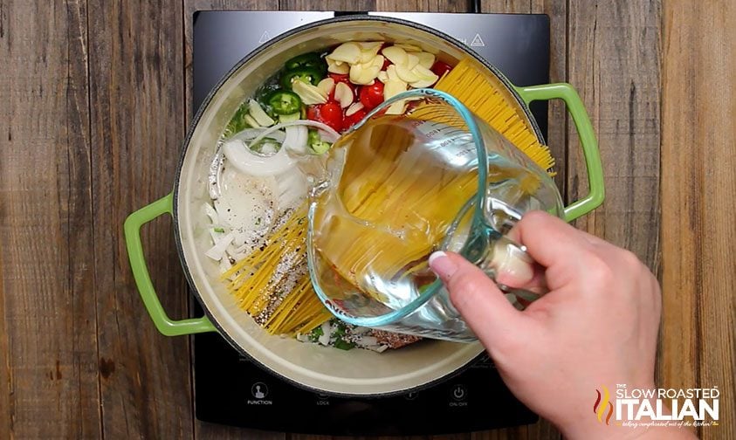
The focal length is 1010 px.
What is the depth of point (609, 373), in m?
0.568
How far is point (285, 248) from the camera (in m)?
0.753
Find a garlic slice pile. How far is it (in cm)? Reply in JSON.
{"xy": [372, 67], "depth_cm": 75.0}
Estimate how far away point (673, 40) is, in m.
0.811
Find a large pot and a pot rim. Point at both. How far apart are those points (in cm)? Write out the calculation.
Large pot: pixel (198, 240), depth ≈ 74.2 cm
Pot rim: pixel (188, 143), depth ≈ 69.0 cm
Difference in the image plane ≈ 6.8 cm
Depth difference = 74.2 - 69.0 = 5.2 cm
Distance = √(difference in the image plane² + depth difference²) = √(6.8² + 5.2²) = 8.6 cm
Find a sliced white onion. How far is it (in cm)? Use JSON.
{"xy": [299, 123], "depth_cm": 76.8}
